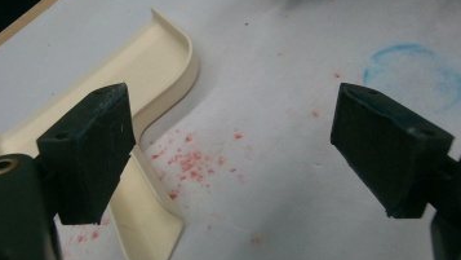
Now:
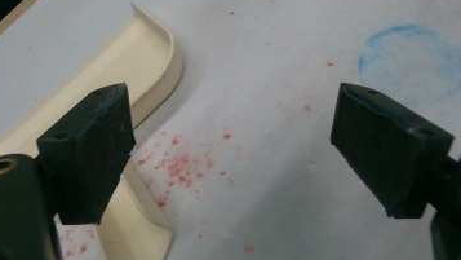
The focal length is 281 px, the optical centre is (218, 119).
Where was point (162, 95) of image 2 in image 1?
[177, 95]
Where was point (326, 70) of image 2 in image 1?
[333, 81]
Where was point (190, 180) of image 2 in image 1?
[201, 175]
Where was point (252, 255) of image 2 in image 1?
[258, 246]
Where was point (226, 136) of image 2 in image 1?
[237, 136]
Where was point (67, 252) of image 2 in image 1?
[79, 239]
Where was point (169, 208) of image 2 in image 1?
[181, 201]
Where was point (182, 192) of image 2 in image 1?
[193, 186]
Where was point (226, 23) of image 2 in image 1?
[241, 33]
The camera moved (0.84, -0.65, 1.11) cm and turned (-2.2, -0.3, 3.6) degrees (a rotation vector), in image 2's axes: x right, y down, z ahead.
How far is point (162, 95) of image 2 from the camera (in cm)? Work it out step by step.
Same point in image 1: (177, 95)
Lens distortion: small
With the camera's turn undone = (177, 95) rotated by (2.2, 0.3, -3.6) degrees = (177, 87)
Disparity in x = 177 − 162 = 15 px
Pixels from centre = 177 − 218 = -41 px
Depth = (focal length × move right − pixels from centre × move ahead) / disparity = (281 × 0.84 − (-41) × 1.11) / 15 = (236.04 − (-45.51)) / 15 = 281.55 / 15 = 18.8 cm
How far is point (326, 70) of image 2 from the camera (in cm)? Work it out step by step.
Same point in image 1: (333, 81)
Lens distortion: small
With the camera's turn undone = (333, 81) rotated by (2.2, 0.3, -3.6) degrees = (332, 63)
Disparity in y = 63 − 70 = -7 px, too small to triangulate
Depth ≈ 15.3 cm
